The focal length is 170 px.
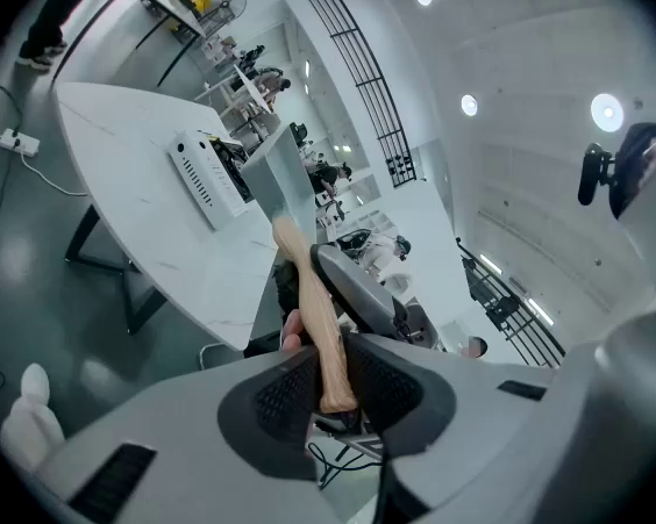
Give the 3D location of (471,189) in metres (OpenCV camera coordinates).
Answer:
(4.543, -2.232, 4.282)

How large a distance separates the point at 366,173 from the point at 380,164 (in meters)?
0.483

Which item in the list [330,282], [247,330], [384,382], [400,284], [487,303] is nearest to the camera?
[384,382]

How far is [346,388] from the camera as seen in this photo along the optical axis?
0.095 m

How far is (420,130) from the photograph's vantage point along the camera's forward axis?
3.851 metres

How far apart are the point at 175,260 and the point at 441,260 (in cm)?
295.2

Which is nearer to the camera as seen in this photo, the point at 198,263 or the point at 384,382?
the point at 384,382

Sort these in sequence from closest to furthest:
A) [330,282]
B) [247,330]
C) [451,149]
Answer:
[330,282]
[247,330]
[451,149]

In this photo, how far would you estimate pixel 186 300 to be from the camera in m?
0.288

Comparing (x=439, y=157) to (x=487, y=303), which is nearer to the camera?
(x=487, y=303)

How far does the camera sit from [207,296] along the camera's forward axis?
13.38 inches

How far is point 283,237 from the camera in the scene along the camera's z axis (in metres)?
0.125

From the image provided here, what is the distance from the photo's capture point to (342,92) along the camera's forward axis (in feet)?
10.449

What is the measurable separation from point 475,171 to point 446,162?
0.968 m

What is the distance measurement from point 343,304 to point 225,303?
1.200 ft

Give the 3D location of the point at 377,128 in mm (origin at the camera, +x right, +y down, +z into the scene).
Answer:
(1289, -3549, 3799)

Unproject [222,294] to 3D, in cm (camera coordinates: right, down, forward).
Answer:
(-24.9, 8.0, 38.4)

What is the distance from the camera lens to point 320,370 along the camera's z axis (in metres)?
0.100

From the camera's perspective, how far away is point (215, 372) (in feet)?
0.206

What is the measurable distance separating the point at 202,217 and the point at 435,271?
9.054ft

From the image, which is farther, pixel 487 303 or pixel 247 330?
pixel 487 303

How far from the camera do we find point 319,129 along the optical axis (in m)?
4.402

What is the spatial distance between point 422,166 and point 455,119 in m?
1.725
